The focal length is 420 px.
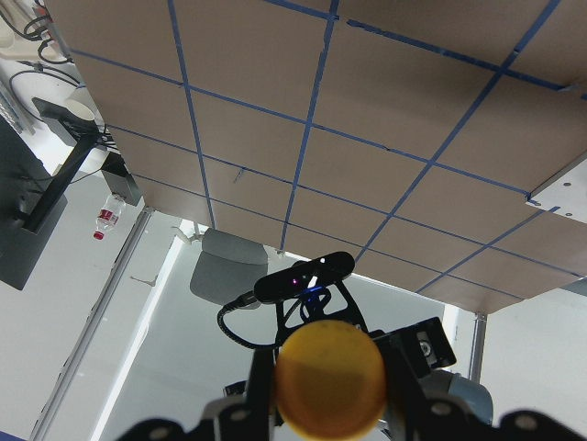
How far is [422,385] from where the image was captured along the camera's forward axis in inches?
5.58

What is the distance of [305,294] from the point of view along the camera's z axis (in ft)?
1.147

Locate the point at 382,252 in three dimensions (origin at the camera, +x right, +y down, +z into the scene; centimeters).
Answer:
(24.3, 10.0, 122.8)

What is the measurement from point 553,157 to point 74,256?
8.570 ft

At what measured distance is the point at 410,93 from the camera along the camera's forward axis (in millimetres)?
654

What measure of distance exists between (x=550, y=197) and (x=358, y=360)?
772 mm

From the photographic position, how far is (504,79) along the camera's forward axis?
0.581m

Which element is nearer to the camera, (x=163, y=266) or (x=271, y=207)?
(x=271, y=207)

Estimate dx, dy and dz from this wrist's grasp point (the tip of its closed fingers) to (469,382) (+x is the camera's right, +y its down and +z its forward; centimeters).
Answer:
(16.0, 10.5, 26.5)

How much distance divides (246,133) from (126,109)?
0.284 meters

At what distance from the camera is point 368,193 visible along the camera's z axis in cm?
95.7

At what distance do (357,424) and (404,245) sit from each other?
3.448 feet

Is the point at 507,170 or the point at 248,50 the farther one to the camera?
the point at 507,170

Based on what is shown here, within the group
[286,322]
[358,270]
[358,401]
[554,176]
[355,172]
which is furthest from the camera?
[358,270]

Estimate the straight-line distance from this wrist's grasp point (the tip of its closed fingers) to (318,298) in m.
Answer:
0.198

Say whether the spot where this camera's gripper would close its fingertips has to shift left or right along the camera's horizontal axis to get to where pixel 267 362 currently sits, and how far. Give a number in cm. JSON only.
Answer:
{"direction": "left", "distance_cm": 2.2}

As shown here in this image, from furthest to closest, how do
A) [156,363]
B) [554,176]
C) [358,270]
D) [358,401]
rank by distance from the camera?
1. [156,363]
2. [358,270]
3. [554,176]
4. [358,401]

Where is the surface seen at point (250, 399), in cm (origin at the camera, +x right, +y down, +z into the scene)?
(-1.4, 5.3, 12.3)

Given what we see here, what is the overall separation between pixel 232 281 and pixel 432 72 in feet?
6.006

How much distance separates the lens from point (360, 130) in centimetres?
76.9

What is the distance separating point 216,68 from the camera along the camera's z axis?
0.730 meters

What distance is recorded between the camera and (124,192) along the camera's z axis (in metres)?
1.419

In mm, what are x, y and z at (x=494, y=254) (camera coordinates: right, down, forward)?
(483, 92, 1046)

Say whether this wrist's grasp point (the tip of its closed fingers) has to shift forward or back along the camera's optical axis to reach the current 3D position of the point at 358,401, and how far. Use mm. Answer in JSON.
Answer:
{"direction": "back", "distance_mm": 26}

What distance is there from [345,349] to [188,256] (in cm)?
244.0

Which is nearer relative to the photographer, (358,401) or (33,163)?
(358,401)

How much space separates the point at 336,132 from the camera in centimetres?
79.4
